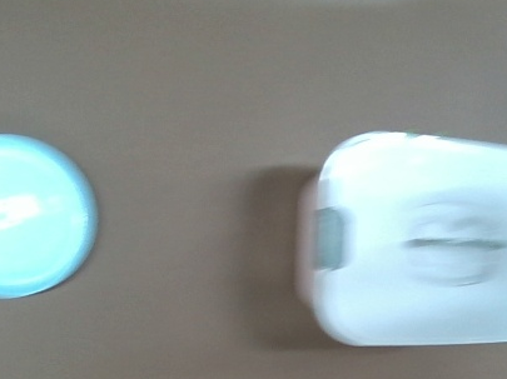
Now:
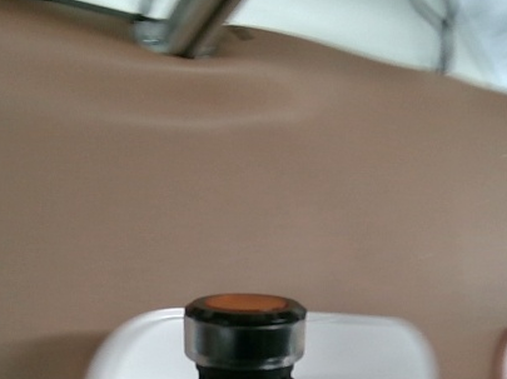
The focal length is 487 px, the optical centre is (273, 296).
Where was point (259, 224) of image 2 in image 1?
[427, 82]
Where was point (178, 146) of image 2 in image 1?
[367, 18]
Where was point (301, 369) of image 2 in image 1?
[461, 180]
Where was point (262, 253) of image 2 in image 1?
[428, 107]
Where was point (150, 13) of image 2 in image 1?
out of view
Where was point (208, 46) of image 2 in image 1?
out of view
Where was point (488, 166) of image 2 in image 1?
out of view
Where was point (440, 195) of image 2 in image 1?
out of view
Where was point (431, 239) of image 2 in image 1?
out of view
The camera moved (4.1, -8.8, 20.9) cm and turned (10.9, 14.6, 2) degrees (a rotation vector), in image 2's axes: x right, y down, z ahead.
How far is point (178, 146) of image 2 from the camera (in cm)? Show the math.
In image 1: (367, 18)
Lens distortion: small
Without the rotation = (367, 18) rotated by (-10.9, -14.6, -2) degrees = (232, 132)
Parallax in x = 232 - 178 = 54 px
Pixels from centre = 232 - 273 = -41 px
Depth = (focal length * move right - pixels from centre * move ahead) / parallax = (487 * 4.1 - (-41) * 20.9) / 54 = (1996.7 - (-856.9)) / 54 = 2853.6 / 54 = 52.8 cm
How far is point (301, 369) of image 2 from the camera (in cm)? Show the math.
In image 1: (461, 180)
Lens distortion: small
Without the rotation = (461, 180) rotated by (-10.9, -14.6, -2) degrees = (323, 275)
Parallax in y = 275 - 369 = -94 px
Pixels from centre = 275 - 296 = -21 px
Depth = (focal length * move down - pixels from centre * move ahead) / parallax = (487 * (-8.8) - (-21) * 20.9) / (-94) = (-4285.6 - (-438.9)) / (-94) = -3846.7 / (-94) = 40.9 cm
